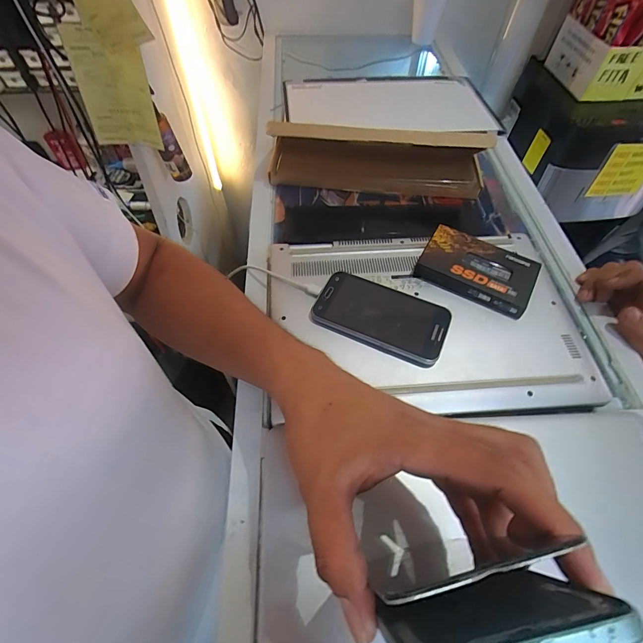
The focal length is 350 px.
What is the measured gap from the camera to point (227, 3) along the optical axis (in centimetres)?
67.3

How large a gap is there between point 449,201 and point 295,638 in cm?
48.7

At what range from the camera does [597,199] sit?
788 millimetres

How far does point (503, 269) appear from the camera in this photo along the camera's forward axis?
370 millimetres

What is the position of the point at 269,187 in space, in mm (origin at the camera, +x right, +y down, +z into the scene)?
(-72, -184, 485)

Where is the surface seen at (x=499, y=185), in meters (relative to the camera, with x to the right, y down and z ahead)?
(0.270, -0.206, 0.538)

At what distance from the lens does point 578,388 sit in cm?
32.0

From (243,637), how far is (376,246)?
1.199 feet

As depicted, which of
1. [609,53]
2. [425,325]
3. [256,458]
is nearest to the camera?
[256,458]

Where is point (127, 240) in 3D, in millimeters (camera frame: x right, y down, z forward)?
(-164, -68, 299)

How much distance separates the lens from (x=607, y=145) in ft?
2.295

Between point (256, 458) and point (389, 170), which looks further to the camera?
point (389, 170)

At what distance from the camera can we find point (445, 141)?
1.387 feet

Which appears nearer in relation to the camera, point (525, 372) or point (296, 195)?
point (525, 372)

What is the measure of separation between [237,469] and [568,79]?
0.976 m

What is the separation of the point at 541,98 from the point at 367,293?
72.9 cm

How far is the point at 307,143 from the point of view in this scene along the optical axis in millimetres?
497

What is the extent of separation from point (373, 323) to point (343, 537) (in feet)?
0.697

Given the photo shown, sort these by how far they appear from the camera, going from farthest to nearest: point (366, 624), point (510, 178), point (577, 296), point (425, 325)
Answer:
point (510, 178)
point (577, 296)
point (425, 325)
point (366, 624)

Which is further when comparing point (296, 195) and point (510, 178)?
point (510, 178)

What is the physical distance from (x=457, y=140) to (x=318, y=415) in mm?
382

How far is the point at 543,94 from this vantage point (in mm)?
746

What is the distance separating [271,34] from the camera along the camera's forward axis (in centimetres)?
71.2
